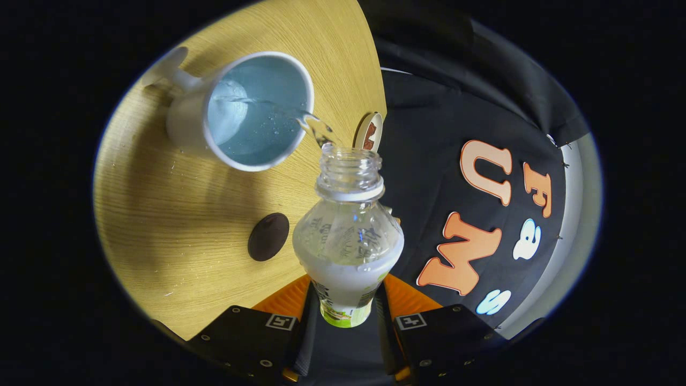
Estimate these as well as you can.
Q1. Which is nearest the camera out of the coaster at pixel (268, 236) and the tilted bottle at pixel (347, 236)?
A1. the tilted bottle

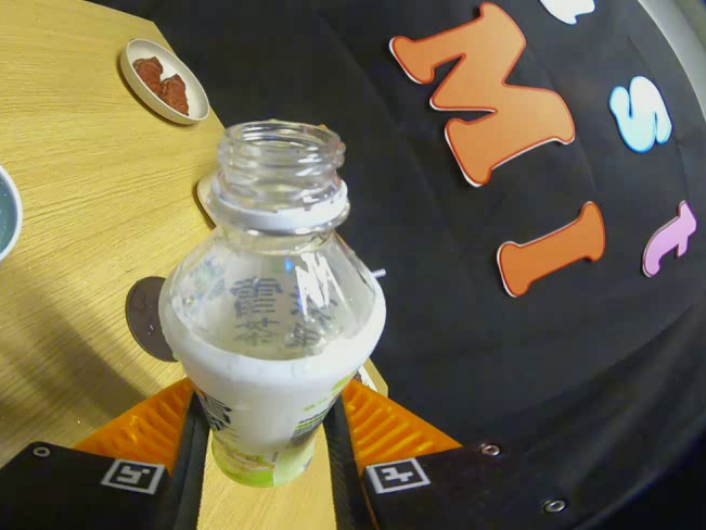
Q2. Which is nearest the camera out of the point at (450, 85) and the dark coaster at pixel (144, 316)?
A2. the dark coaster at pixel (144, 316)

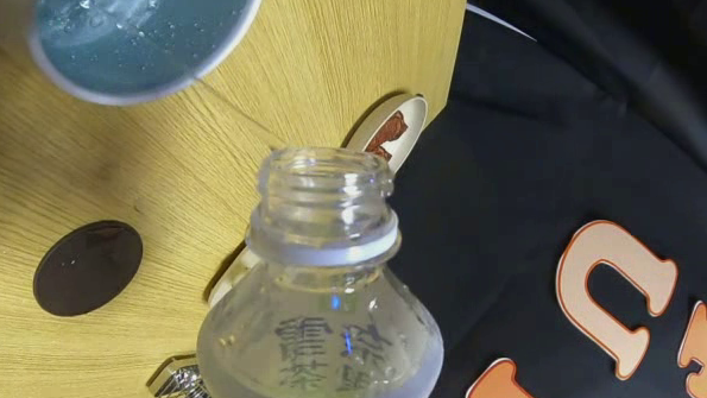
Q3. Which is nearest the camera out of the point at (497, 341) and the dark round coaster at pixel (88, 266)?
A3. the dark round coaster at pixel (88, 266)

